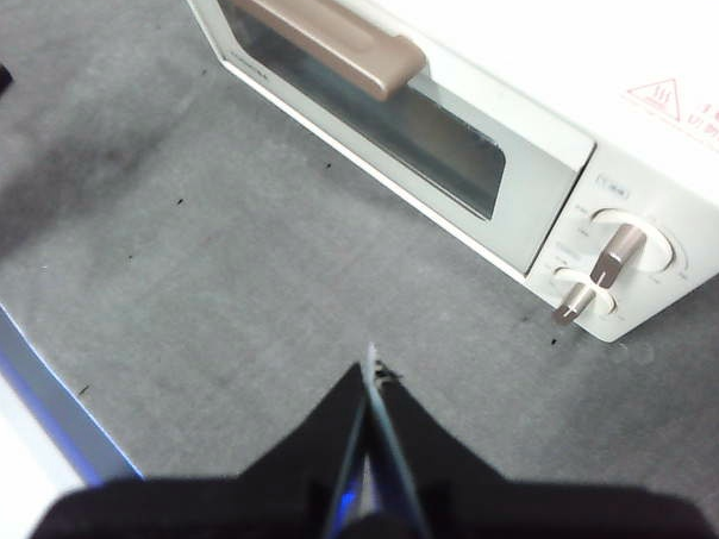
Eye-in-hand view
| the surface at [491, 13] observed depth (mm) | 208 |
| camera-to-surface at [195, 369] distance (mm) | 387 |
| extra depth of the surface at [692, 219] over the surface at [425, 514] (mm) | 121 |
